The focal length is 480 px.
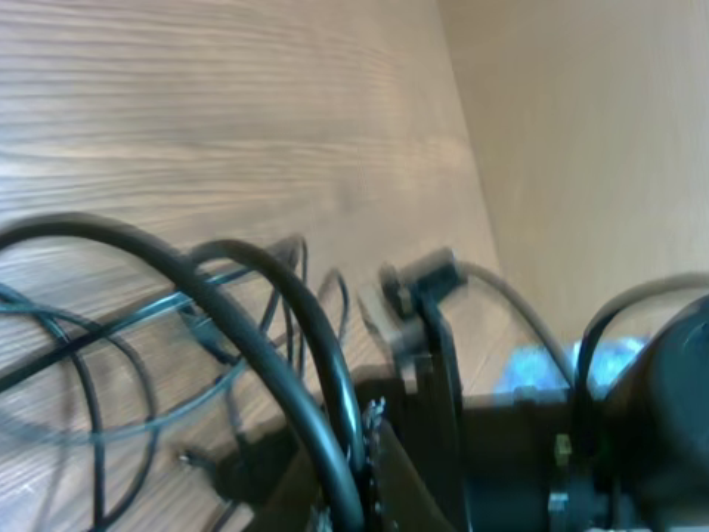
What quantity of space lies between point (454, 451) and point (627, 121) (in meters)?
0.828

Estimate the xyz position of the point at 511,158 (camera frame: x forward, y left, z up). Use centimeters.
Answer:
(91.1, -30.0, 20.4)

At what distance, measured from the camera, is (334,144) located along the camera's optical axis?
0.508m

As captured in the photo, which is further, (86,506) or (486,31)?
(486,31)

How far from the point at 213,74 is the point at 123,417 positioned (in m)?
0.258

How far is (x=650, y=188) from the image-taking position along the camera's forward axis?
815 millimetres

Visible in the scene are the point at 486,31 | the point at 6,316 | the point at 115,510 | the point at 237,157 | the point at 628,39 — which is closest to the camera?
the point at 6,316

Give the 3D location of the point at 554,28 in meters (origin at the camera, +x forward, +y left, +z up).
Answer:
(0.831, -0.350, 0.415)

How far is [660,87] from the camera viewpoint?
777 mm

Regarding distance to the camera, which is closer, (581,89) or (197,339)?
(197,339)

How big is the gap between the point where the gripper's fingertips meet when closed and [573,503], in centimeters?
12.8

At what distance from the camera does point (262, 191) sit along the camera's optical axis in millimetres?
400

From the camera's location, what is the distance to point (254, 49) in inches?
16.62

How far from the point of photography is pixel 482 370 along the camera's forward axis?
770 millimetres

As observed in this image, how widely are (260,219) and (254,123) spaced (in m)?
0.085

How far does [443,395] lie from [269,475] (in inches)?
3.14

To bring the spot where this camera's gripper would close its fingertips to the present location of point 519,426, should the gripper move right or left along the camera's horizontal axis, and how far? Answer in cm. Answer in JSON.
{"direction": "right", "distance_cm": 6.6}

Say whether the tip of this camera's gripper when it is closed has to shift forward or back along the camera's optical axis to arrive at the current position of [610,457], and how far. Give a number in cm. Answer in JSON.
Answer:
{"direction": "forward", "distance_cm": 7.7}

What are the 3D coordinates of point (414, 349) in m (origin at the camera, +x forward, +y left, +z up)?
(0.237, -0.030, -0.041)

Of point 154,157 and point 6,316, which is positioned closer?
point 6,316

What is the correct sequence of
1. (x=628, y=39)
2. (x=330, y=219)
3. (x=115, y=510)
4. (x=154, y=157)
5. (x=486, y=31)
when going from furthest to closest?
(x=486, y=31)
(x=628, y=39)
(x=330, y=219)
(x=154, y=157)
(x=115, y=510)

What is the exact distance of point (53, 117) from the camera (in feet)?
0.870

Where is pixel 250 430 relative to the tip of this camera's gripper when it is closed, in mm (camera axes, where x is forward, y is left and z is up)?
(251, 75, -85)

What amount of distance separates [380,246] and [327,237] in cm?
10.4

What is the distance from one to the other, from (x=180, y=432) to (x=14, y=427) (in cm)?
9.4

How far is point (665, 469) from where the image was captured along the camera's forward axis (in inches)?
5.18

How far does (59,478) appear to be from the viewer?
23.8 cm
